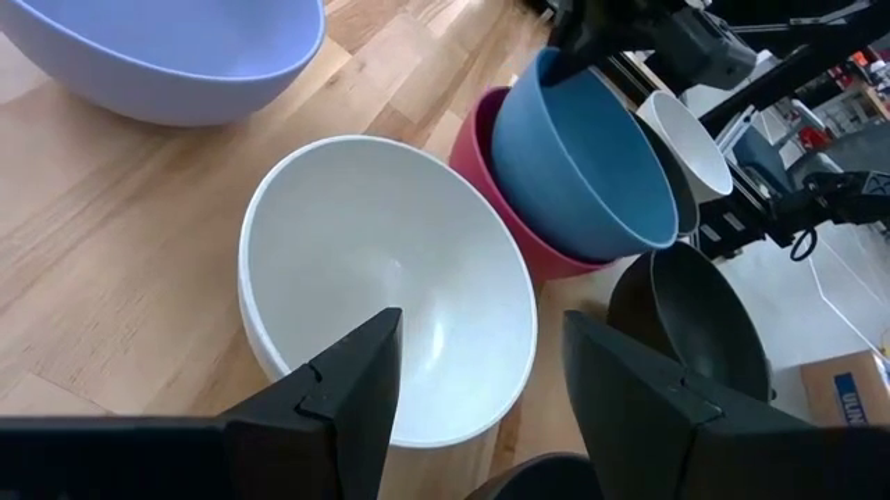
Question: Pushed sideways the short way to the frame's border, which border does the black bowl at pixel (675,304) hit, right or left?
Answer: right

Question: When adding a border on one side to centre the black bowl at pixel (675,304), which side is left without a border, left or right?
Answer: left

